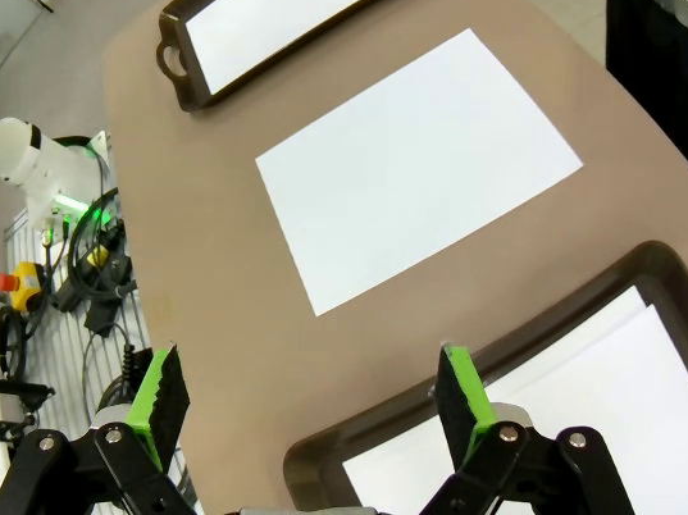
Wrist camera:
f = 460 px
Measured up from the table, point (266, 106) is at 0.0 centimeters.
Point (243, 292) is 0.0 centimeters above the table.
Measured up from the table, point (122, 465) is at 33.4 centimeters.
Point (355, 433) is 1.5 centimeters above the table.
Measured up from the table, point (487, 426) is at 29.7 centimeters.
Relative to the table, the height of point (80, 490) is 33.2 centimeters.
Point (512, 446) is 30.2 centimeters above the table.
